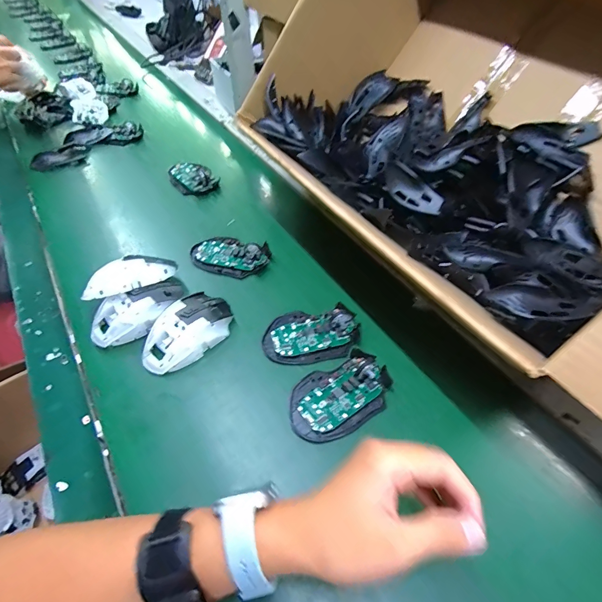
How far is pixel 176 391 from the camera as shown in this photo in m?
0.40

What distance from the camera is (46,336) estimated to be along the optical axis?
44.9 centimetres

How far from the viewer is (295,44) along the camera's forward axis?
503mm

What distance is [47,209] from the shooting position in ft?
2.06

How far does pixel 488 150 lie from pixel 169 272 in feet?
1.35

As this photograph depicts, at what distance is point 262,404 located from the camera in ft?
1.27

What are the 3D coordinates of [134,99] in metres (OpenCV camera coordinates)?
(-0.420, -0.507, 0.931)

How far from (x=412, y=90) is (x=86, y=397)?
24.38 inches

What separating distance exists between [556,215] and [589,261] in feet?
0.24

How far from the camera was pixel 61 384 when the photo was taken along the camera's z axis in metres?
0.41

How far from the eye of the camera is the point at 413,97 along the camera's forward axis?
57.1 cm

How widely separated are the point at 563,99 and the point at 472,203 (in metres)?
0.18

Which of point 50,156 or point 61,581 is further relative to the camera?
point 50,156

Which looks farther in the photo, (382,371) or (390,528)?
(382,371)

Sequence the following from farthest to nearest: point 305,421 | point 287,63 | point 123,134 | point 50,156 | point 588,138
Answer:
point 123,134, point 50,156, point 287,63, point 588,138, point 305,421

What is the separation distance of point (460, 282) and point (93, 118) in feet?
2.65

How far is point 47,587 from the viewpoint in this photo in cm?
23.8

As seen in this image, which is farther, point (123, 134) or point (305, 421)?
point (123, 134)

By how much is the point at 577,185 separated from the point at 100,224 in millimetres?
665

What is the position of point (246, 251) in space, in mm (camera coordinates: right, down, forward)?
(-77, -70, 519)

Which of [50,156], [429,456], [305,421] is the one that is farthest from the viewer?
[50,156]

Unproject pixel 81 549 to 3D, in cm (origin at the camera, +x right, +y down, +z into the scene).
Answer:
(-15.2, 17.2, 25.6)

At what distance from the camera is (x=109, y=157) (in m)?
0.73
